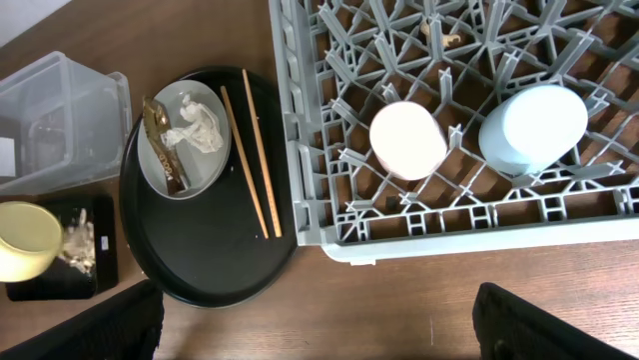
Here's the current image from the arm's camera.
The blue cup at column 532, row 126 and the pink cup at column 409, row 140 sit about 9 cm from each other.
The true width of the pink cup at column 409, row 140 is 6 cm.
From where the picture was taken, the pink cup at column 409, row 140 is about 29 cm away.
In camera coordinates, the blue cup at column 532, row 126 has a depth of 25 cm.
